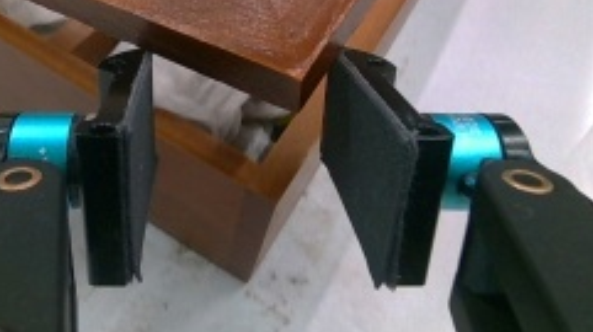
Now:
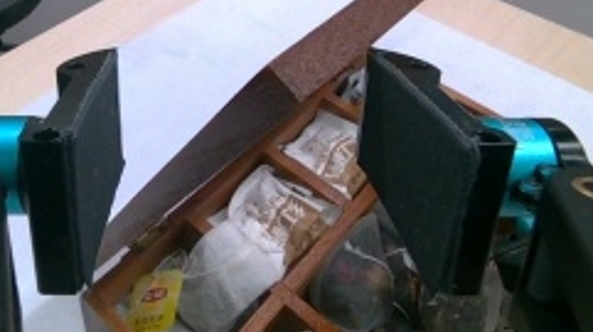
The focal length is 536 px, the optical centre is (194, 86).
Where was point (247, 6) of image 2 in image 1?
out of view
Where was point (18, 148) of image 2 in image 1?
on the gripper
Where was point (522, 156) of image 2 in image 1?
on the gripper
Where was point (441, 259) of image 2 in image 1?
on the gripper
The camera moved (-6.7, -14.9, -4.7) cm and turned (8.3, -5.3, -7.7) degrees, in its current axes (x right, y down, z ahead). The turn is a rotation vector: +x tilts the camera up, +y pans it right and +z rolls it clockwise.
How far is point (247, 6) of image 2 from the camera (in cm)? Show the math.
In image 1: out of view, so can't triangulate
Estimated depth ≈ 49.5 cm
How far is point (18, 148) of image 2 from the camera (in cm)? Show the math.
In image 1: it moves with the camera, so can't triangulate
Estimated depth ≈ 8.1 cm
